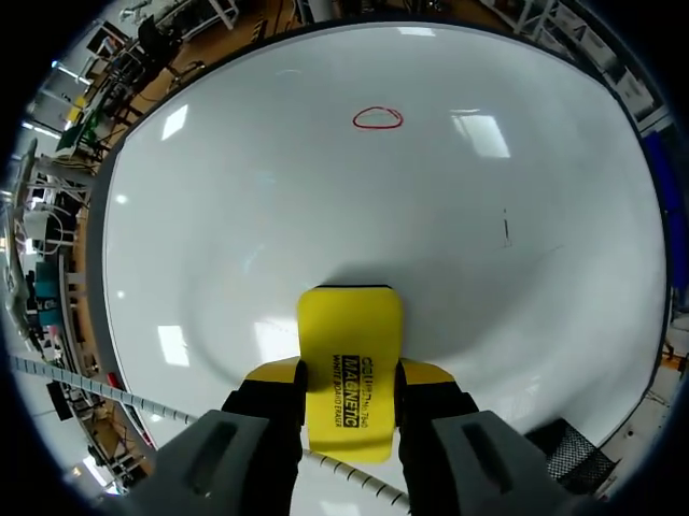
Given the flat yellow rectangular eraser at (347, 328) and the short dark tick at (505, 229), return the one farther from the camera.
The short dark tick.
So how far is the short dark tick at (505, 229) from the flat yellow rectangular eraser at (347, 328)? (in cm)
11.4 cm.
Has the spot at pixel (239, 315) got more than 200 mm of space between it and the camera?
No.
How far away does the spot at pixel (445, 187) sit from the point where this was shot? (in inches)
4.9 in.
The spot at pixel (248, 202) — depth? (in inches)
5.5 in.
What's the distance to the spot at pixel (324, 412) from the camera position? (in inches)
3.6 in.
